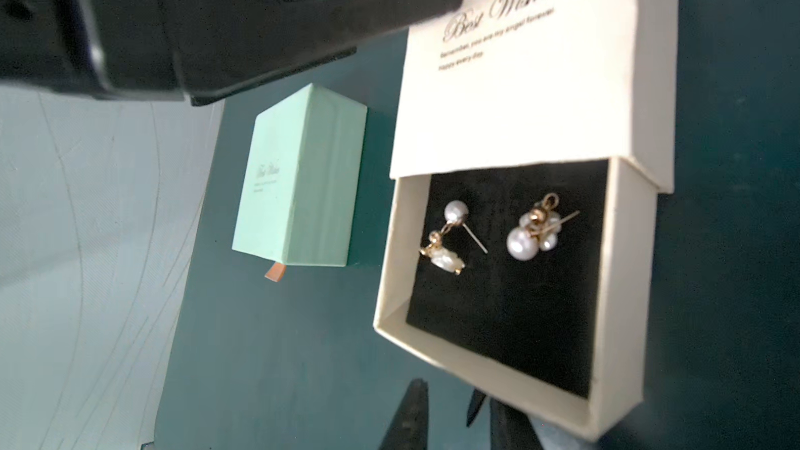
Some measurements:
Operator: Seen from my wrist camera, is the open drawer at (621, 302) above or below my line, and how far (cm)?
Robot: 3.7 centimeters up
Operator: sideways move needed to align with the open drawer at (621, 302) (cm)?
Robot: 3.4 centimeters right
